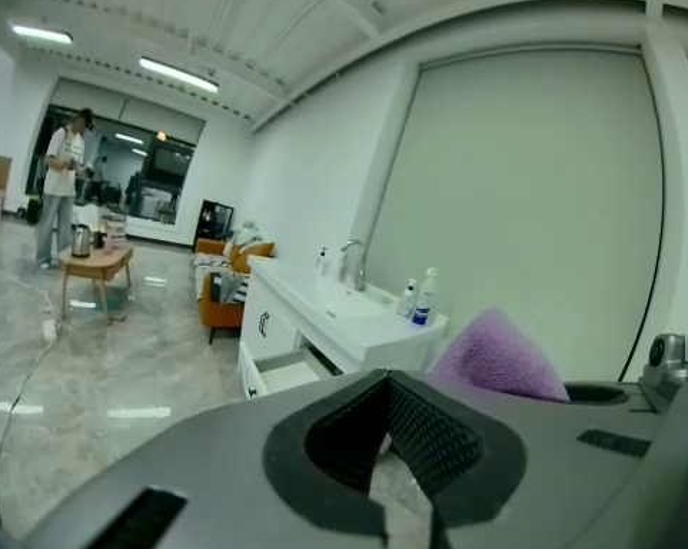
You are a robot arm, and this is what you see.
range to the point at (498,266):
0.82 m.
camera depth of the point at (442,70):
1.09 m.
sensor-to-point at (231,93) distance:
2.86 m.
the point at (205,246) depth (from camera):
2.64 m.
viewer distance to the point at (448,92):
1.06 m.
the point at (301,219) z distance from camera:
1.86 m.
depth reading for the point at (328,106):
1.86 m.
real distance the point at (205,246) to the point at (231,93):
2.62 m.
